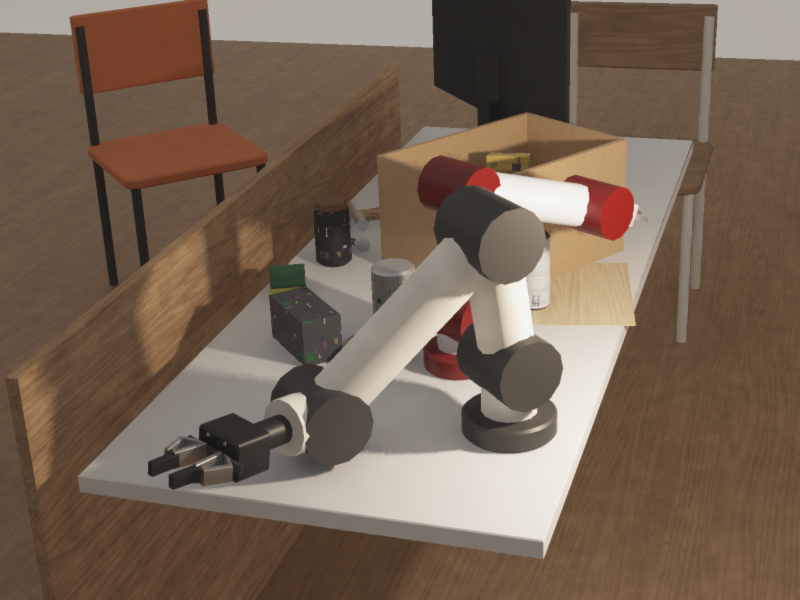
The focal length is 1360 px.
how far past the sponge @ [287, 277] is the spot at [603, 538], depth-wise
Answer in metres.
approx. 0.46 m
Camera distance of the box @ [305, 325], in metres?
approx. 2.15 m
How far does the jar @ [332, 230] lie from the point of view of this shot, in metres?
approx. 2.52 m
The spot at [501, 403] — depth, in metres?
approx. 1.90 m
